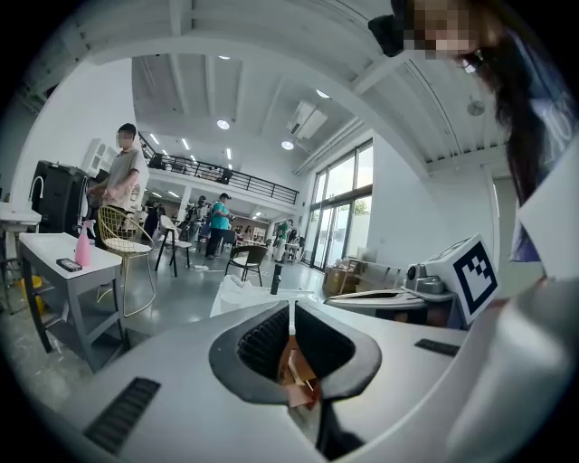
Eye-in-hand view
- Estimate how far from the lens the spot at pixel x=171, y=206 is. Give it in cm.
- 578.6 cm
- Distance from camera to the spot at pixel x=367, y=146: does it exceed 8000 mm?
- no
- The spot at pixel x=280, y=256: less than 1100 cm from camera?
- yes
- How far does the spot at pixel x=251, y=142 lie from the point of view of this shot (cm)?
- 585.8 cm
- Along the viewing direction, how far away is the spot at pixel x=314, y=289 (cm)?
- 253.5 cm
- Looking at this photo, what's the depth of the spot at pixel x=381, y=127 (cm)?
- 121.4 cm
